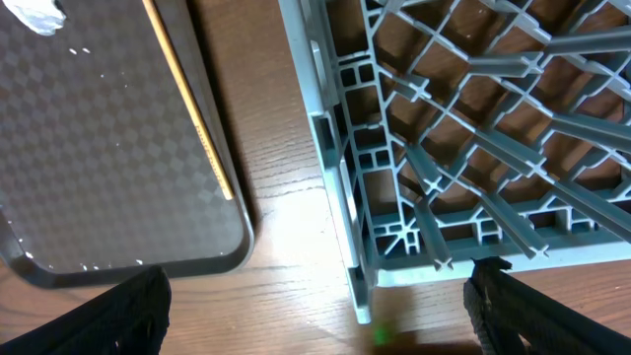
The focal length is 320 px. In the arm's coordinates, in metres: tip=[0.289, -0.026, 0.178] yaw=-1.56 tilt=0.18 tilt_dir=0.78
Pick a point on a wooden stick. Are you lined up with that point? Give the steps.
Wooden stick: pixel (189, 97)
Where the gripper would land: (332, 191)
Offset right in the picture: about -0.132 m
Offset up in the picture: about 0.043 m
Picture right, in the arm's axes = (cos(yaw), sin(yaw)) = (cos(-1.56), sin(-1.56)) = (0.011, -1.000)
Picture up, in the arm's axes = (-sin(yaw), cos(yaw)) = (1.000, 0.011)
Move = offset right * picture right + offset up * picture up = -0.132 * (0.011, -1.000) + 0.043 * (1.000, 0.011) = (0.042, 0.132) m
New position = tip + move = (0.289, -0.026) + (0.042, 0.132) = (0.331, 0.106) m
Distance to move = sqrt(0.042^2 + 0.132^2) = 0.139 m
Lined up (within 0.02 m)? 0.139 >= 0.02, so no
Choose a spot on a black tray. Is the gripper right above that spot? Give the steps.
Black tray: pixel (114, 208)
Where the gripper would land: (332, 191)
Offset right in the picture: about -0.229 m
Offset up in the picture: about -0.069 m
Picture right, in the arm's axes = (cos(yaw), sin(yaw)) = (cos(-1.56), sin(-1.56)) = (0.011, -1.000)
Picture up, in the arm's axes = (-sin(yaw), cos(yaw)) = (1.000, 0.011)
Move = offset right * picture right + offset up * picture up = -0.229 * (0.011, -1.000) + (-0.069) * (1.000, 0.011) = (-0.072, 0.228) m
New position = tip + move = (0.289, -0.026) + (-0.072, 0.228) = (0.217, 0.202) m
Distance to move = sqrt((-0.072)^2 + 0.228^2) = 0.239 m
Lined up (within 0.02 m)? 0.239 >= 0.02, so no
